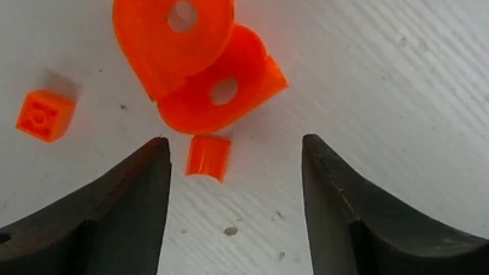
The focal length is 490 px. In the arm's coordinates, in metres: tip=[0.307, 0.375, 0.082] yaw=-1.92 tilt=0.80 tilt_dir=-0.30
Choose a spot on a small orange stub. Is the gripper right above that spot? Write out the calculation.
Small orange stub: at (208, 155)
Where the gripper would land: (246, 120)
Error right in the image: about -0.015 m
Error up in the image: about -0.014 m
Image right, in the arm's axes = (cos(yaw), sin(yaw)) = (cos(-1.92), sin(-1.92)) = (-0.342, -0.940)
Image up, in the arm's axes = (-sin(yaw), cos(yaw)) = (0.940, -0.342)
Move = error right * image right + error up * image up = -0.015 * (-0.342, -0.940) + (-0.014) * (0.940, -0.342) = (-0.008, 0.019) m
New position = tip + move = (0.307, 0.375) + (-0.008, 0.019) = (0.299, 0.394) m
Distance to move = sqrt((-0.008)^2 + 0.019^2) = 0.021 m
Lined up (within 0.02 m)? 0.021 >= 0.02, so no
